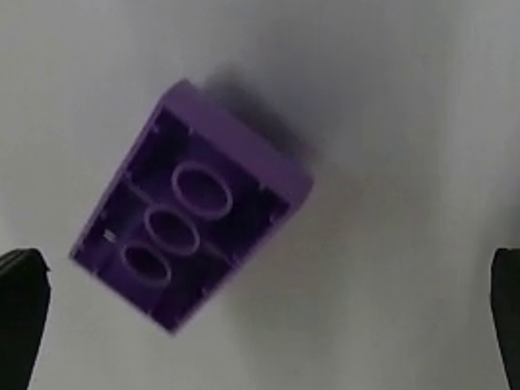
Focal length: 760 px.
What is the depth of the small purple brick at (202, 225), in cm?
15.3
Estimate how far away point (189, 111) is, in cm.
13.6
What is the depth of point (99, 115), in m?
0.176
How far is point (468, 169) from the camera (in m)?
0.144
